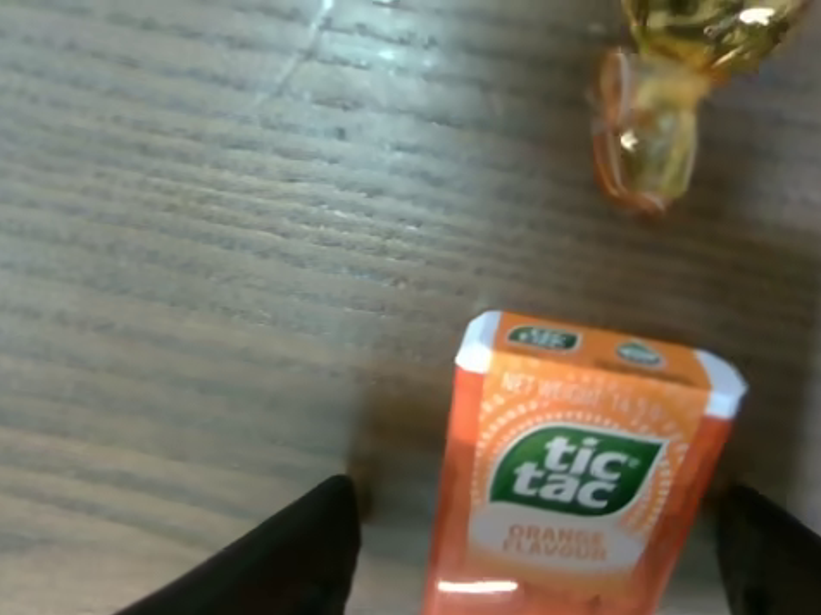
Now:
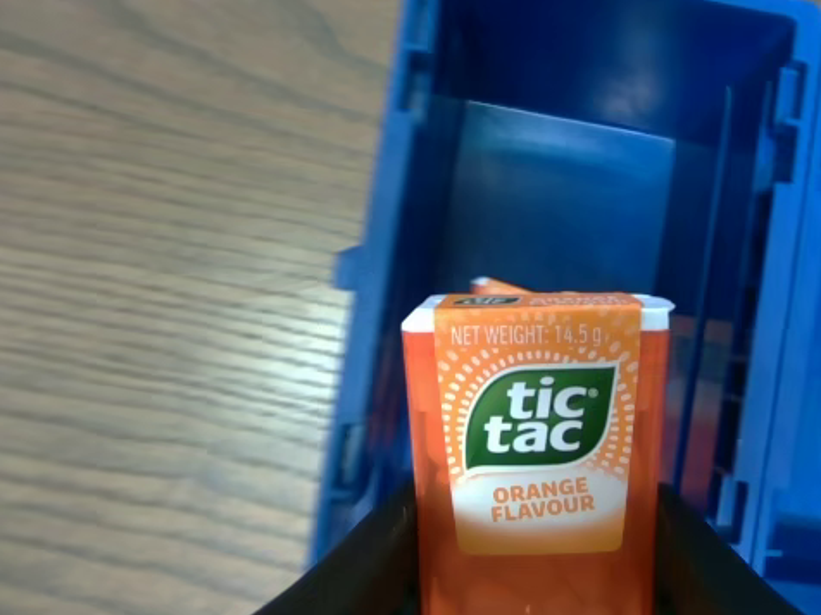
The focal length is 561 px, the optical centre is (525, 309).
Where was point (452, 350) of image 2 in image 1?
moved
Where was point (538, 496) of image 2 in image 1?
moved
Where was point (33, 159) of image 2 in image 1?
out of view
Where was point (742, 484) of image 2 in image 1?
moved
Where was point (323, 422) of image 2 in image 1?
out of view
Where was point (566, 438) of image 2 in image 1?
moved
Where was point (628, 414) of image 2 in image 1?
moved
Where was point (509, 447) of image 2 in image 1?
moved
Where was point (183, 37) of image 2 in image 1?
out of view
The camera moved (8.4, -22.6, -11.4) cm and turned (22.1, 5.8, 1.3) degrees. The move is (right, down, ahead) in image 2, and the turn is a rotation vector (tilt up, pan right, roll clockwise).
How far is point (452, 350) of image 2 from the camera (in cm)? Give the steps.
In image 1: it moved, so can't triangulate
Estimated depth ≈ 7.8 cm
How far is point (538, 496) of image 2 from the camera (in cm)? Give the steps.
In image 1: it moved, so can't triangulate
Estimated depth ≈ 8.1 cm
